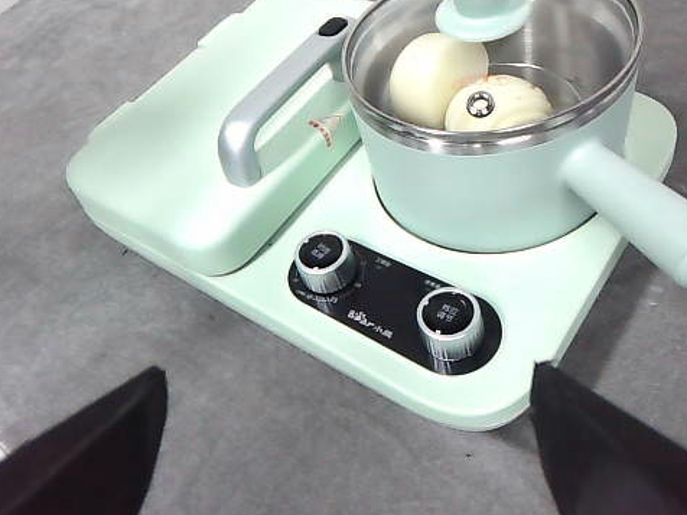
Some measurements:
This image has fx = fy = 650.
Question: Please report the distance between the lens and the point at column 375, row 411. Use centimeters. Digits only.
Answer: 38.9

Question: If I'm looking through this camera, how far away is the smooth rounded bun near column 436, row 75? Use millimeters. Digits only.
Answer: 373

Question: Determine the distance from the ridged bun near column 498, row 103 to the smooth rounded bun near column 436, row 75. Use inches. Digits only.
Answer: 1.8

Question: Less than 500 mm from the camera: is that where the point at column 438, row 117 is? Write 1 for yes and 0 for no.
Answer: 1

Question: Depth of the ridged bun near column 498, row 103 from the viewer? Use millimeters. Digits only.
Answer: 346

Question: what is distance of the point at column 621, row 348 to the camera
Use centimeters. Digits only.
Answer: 37.9

